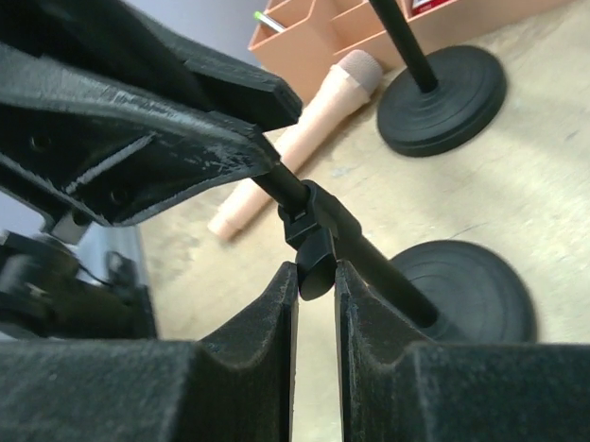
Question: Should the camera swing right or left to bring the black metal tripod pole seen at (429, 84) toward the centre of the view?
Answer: Right.

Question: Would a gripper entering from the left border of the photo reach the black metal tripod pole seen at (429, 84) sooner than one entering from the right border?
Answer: No.

